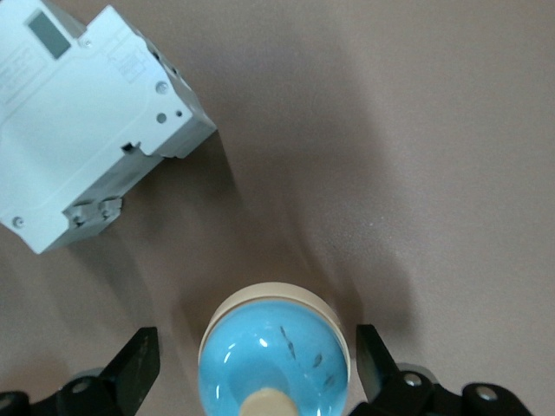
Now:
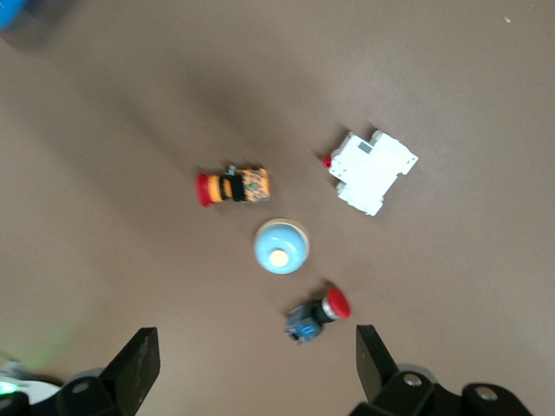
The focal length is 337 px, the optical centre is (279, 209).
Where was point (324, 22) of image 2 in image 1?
out of view
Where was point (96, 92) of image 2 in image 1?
out of view
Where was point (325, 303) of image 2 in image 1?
out of view
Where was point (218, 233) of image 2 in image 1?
out of view
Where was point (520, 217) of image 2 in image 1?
[439, 370]
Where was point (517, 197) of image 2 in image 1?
[441, 319]
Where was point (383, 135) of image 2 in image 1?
[106, 12]
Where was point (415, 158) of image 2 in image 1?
[185, 112]
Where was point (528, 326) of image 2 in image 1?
out of view
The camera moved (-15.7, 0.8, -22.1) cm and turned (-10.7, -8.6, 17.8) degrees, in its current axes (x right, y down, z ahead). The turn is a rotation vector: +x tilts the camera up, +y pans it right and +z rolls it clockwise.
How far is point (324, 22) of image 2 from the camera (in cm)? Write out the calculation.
In image 1: out of view, so can't triangulate
Depth ≈ 32.4 cm
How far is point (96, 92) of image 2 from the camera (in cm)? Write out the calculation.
In image 1: out of view, so can't triangulate
Depth ≈ 37.3 cm
